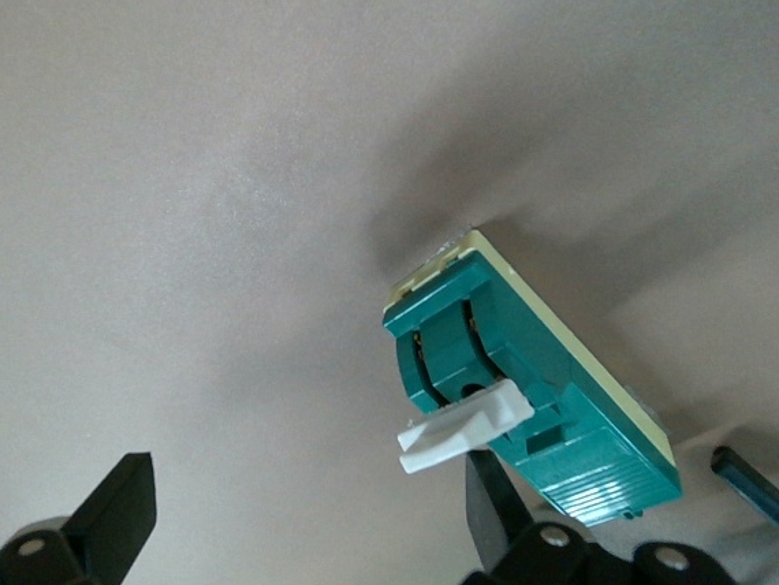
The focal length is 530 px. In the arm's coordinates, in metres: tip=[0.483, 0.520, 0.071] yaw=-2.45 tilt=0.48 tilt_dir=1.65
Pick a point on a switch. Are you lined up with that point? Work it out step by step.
Switch: pixel (545, 388)
Going straight down, the gripper lands at: (364, 333)
Offset right in the image ≈ 0.068 m
Offset up in the image ≈ 0.022 m (as if seen from straight overhead; perspective puts the point's pixel below the landing spot)
Image right, in the arm's axes = (cos(yaw), sin(yaw)) = (cos(-2.45), sin(-2.45)) = (-0.770, -0.638)
Image up, in the arm's axes = (-sin(yaw), cos(yaw)) = (0.638, -0.770)
Move = offset right × image right + offset up × image up = 0.068 × (-0.770, -0.638) + 0.022 × (0.638, -0.770) = (-0.038, -0.060) m
Goal = tip + move = (0.483, 0.520) + (-0.038, -0.060) = (0.445, 0.460) m
Length of the move = √((-0.038)² + (-0.060)²) = 0.071 m
Lined up (within 0.02 m)? 0.071 ≥ 0.02, so no
